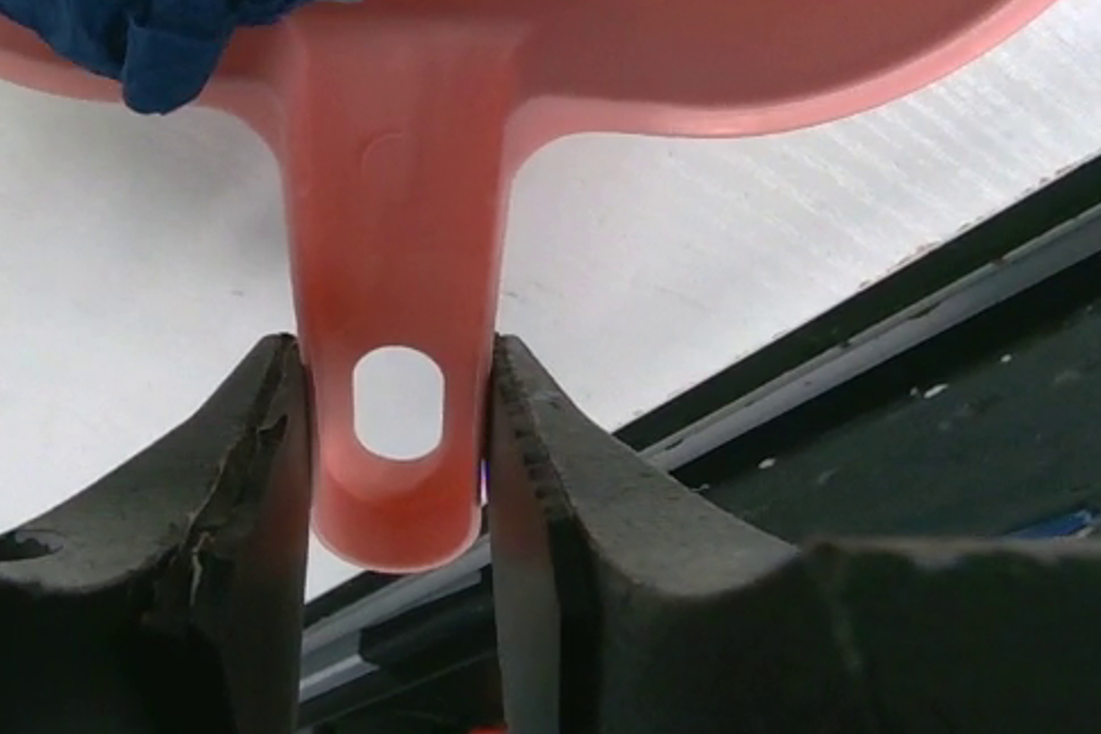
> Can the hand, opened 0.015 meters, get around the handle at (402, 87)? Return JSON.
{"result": false}
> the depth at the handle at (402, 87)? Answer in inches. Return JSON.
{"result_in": 4.5}
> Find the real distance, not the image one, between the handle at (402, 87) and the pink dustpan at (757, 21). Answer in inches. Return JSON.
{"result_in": 1.7}
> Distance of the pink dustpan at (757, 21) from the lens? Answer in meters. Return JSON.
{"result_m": 0.115}
